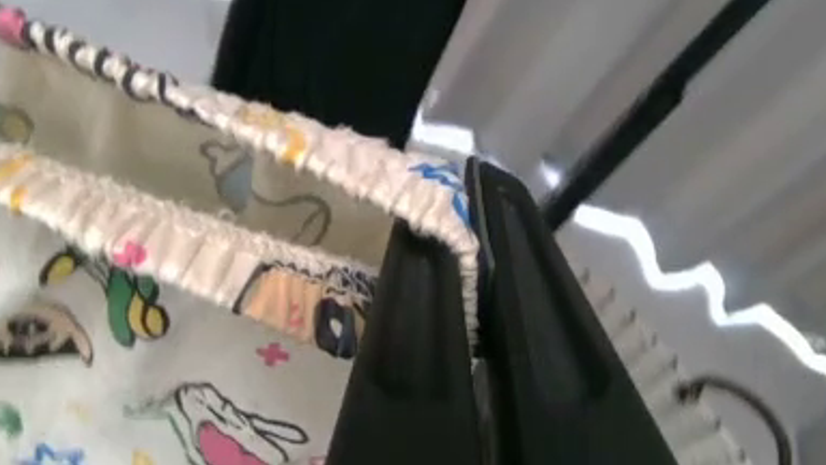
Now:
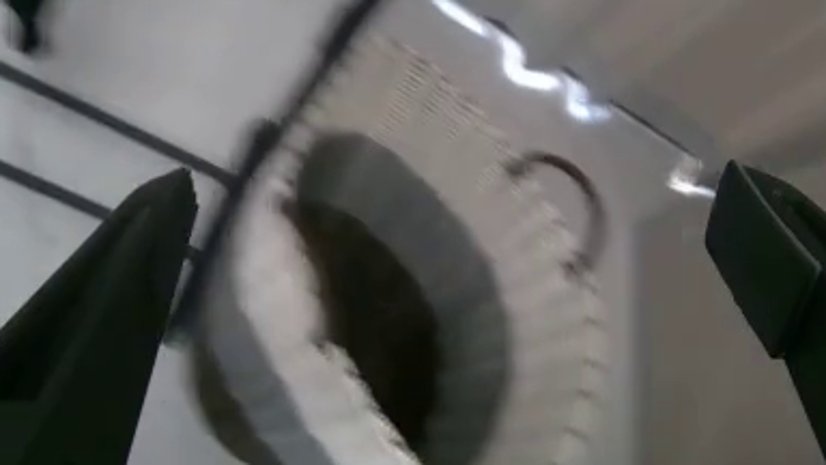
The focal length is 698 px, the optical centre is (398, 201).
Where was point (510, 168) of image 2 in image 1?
[680, 390]
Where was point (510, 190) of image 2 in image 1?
[686, 413]
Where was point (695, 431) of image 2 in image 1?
out of view
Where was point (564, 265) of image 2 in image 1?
out of view
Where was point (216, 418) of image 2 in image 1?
out of view
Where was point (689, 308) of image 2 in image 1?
out of view
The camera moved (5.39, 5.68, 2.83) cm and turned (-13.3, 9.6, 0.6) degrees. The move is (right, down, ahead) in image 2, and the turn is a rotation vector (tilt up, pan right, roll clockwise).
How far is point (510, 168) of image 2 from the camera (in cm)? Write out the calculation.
In image 1: (680, 390)
Lens distortion: small
With the camera's turn undone = (680, 390) rotated by (13.3, -9.6, -0.6) degrees = (545, 216)
Shift in y = 216 - 168 = 48 px
Pixels from centre = 216 - 201 = 15 px
Depth = (focal length · move down - pixels from centre · move ahead) / shift = (698 · 5.68 - 15 · 2.83) / 48 = (3964.64 - 42.45) / 48 = 3922.19 / 48 = 81.7 cm
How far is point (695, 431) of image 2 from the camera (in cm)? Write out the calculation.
In image 1: out of view, so can't triangulate
Depth ≈ 126.5 cm
